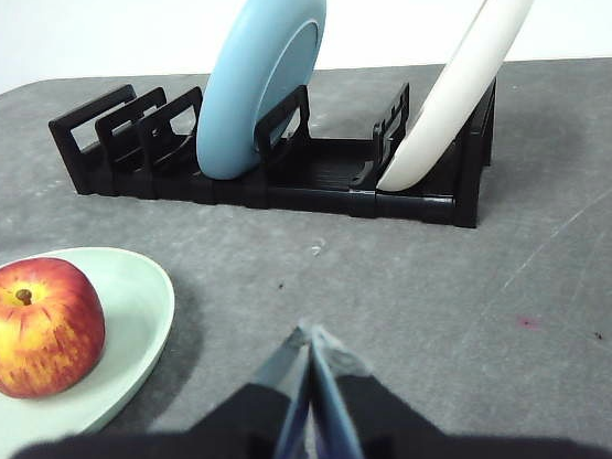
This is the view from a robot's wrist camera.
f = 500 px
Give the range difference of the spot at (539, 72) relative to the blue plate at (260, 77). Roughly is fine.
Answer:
~26cm
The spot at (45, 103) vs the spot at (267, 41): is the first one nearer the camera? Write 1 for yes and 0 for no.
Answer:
0
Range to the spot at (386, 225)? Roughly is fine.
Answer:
~39cm
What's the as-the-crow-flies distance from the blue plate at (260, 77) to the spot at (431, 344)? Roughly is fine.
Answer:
~23cm
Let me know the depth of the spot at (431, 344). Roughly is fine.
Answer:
~28cm
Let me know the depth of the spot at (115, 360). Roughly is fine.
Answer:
~31cm
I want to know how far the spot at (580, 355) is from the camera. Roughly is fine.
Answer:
~26cm
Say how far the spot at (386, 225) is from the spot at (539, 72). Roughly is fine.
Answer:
~39cm
